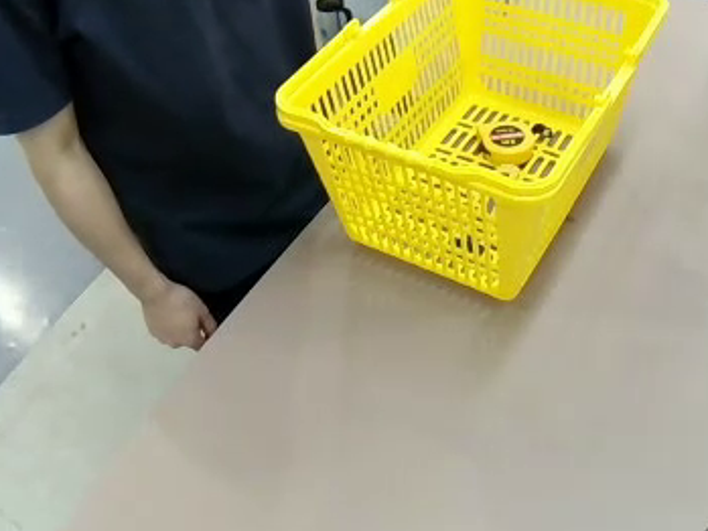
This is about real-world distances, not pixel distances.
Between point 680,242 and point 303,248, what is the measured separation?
0.39 meters

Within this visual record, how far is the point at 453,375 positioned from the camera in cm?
64.4

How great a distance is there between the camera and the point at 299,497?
588 mm

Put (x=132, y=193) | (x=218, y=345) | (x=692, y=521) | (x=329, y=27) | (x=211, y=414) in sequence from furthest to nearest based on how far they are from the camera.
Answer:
(x=329, y=27), (x=132, y=193), (x=218, y=345), (x=211, y=414), (x=692, y=521)

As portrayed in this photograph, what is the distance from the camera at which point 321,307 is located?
0.71 metres

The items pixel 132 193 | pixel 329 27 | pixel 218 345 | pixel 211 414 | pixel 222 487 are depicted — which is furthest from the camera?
pixel 329 27

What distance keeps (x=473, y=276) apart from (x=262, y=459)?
25.1cm

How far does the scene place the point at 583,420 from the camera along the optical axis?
0.60m

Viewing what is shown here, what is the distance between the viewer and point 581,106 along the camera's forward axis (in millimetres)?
810

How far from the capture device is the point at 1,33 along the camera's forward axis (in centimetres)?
61.8

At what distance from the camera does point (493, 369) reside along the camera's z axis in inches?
25.30

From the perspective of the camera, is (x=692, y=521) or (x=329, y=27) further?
(x=329, y=27)

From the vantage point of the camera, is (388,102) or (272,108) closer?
(388,102)

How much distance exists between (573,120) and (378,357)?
381 millimetres

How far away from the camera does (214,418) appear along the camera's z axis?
64.6 cm

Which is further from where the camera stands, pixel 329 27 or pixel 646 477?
pixel 329 27

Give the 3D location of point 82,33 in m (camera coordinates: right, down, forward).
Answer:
(-0.260, -0.223, 0.647)

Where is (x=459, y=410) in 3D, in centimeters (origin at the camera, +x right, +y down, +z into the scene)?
(9.0, 12.5, 62.1)

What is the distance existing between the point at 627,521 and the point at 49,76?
2.186 ft

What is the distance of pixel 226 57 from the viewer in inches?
29.87

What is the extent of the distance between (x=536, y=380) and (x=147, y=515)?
0.36 m

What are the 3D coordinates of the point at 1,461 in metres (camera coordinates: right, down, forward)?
(-0.888, 0.457, 1.638)

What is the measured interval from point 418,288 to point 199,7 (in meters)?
0.36
